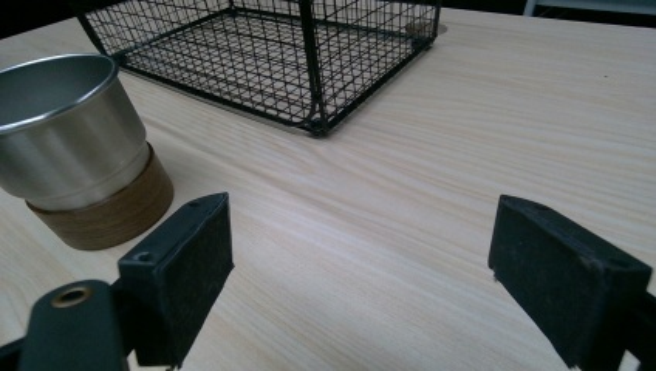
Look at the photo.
- Do you have the cup in sight? (yes/no)
- Yes
- Which would the camera see as farther away: the spot at [191, 27] or the spot at [191, 190]?
- The spot at [191, 27]
- Estimate how far from the lens the spot at [187, 112] is.
- 30.2 cm
